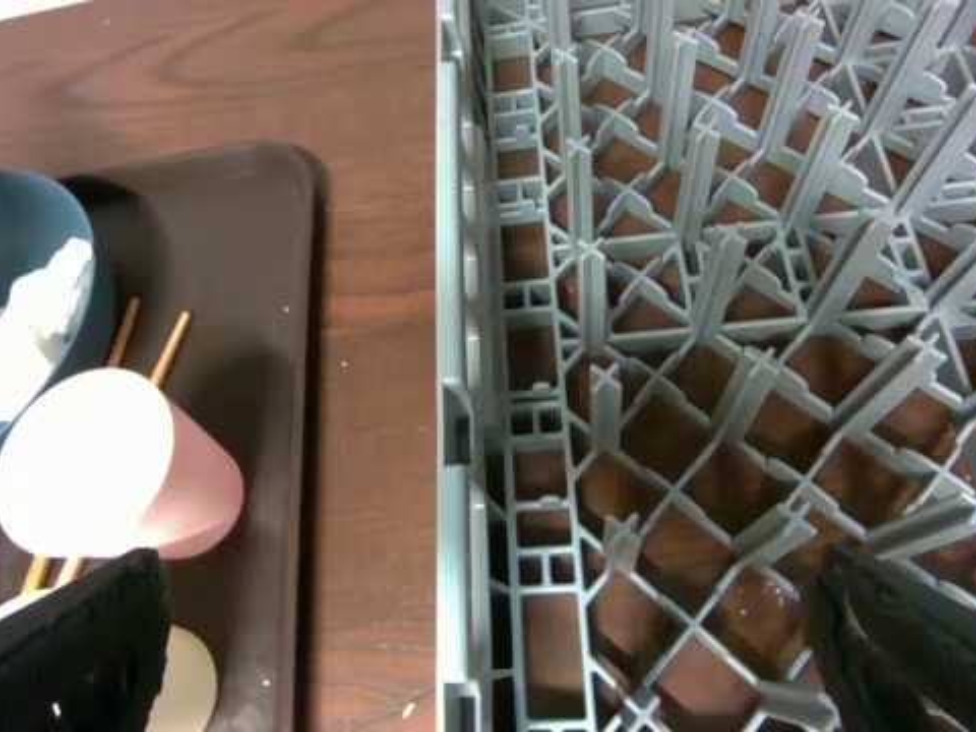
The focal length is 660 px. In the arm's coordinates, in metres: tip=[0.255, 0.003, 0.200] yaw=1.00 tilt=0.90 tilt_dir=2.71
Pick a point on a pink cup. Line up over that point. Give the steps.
Pink cup: at (114, 480)
Going straight down, the gripper lands at: (566, 657)
Error right in the picture ≈ -0.164 m
Error up in the picture ≈ 0.060 m
Picture right, in the arm's axes = (cos(yaw), sin(yaw)) = (cos(1.00), sin(1.00)) = (0.540, 0.841)
Picture up, in the arm's axes = (-sin(yaw), cos(yaw)) = (-0.841, 0.540)
Move = error right * picture right + error up * picture up = -0.164 * (0.540, 0.841) + 0.060 * (-0.841, 0.540) = (-0.139, -0.106) m
Goal = tip + move = (0.255, 0.003) + (-0.139, -0.106) = (0.116, -0.103) m
Length of the move = sqrt((-0.139)^2 + (-0.106)^2) = 0.175 m
Lined up before the move (within 0.02 m)? 0.175 >= 0.02, so no
